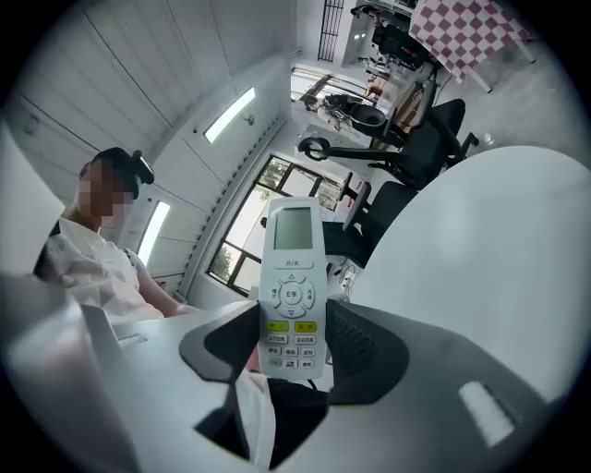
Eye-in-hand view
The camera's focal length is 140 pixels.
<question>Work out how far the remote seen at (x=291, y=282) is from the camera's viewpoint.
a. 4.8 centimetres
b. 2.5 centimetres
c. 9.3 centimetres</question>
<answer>c</answer>
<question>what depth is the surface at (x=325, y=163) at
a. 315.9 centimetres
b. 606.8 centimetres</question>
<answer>a</answer>
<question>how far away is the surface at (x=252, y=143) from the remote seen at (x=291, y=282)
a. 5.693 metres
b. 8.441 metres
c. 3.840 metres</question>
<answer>c</answer>
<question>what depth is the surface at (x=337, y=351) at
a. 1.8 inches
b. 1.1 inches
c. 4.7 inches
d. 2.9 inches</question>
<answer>d</answer>
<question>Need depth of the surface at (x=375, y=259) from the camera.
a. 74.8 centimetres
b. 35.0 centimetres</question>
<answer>b</answer>
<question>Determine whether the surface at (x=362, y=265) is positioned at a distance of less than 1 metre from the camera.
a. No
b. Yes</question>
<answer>b</answer>
